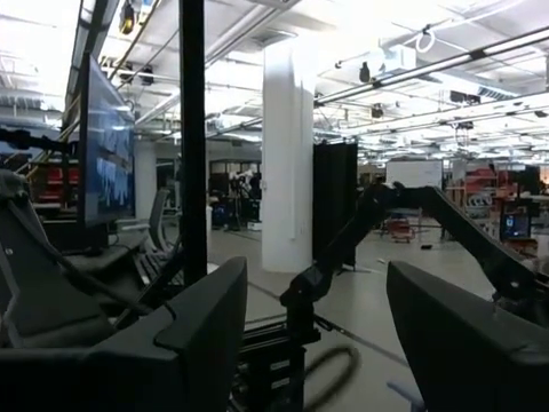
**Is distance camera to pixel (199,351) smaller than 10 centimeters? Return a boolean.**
true

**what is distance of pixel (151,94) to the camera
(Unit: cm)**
472 centimeters

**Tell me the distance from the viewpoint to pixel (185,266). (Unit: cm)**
66 centimeters

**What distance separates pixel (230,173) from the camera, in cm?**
496 centimeters

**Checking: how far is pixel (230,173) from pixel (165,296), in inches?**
170 inches

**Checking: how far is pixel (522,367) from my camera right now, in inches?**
2 inches

